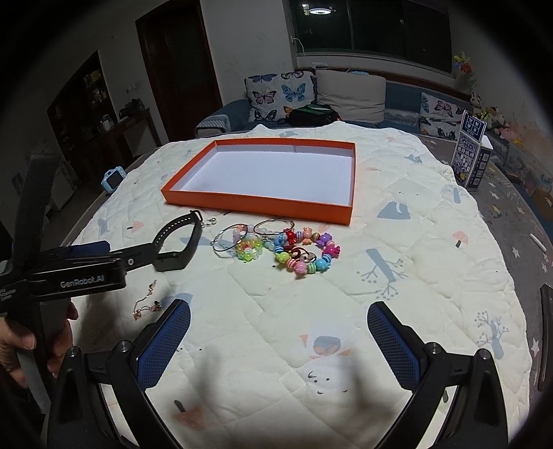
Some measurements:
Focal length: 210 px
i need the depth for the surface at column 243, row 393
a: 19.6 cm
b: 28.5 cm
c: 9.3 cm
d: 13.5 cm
d

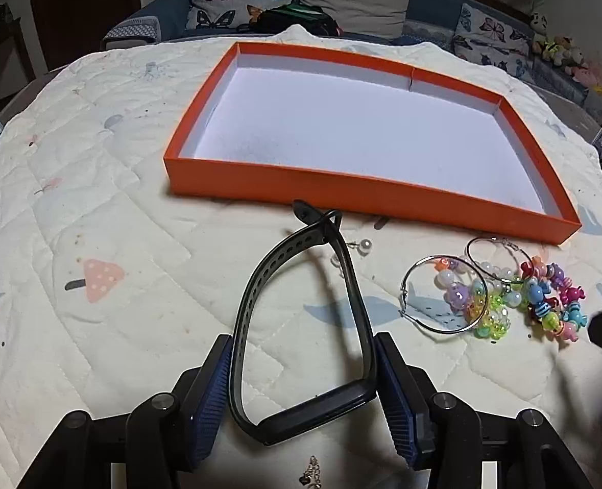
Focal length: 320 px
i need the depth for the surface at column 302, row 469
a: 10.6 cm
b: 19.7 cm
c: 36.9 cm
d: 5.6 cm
a

